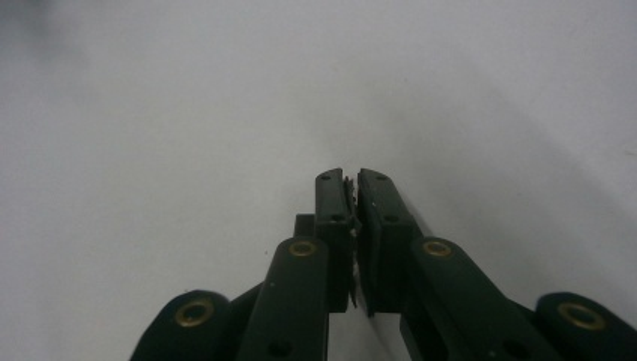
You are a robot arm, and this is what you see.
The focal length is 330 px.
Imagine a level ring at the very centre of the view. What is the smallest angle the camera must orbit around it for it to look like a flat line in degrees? 66°
